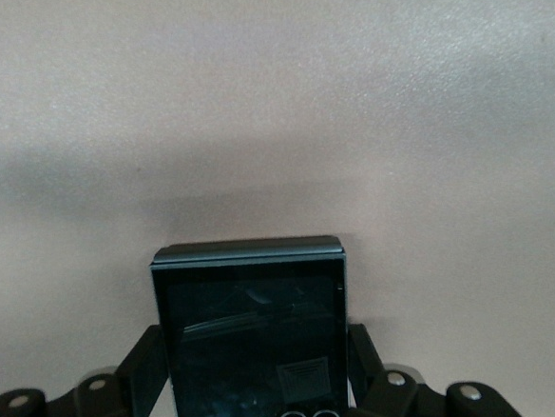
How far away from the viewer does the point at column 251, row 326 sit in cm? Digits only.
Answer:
13.4
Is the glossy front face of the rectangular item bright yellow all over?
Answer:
No, it is black.
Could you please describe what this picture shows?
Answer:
A rectangular object with a glossy dark face is positioned between two dark jointed parts at the bottom of the view, against a plain greyish surface.
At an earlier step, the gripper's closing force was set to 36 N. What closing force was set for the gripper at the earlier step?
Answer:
36 N
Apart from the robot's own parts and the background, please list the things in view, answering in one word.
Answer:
Device
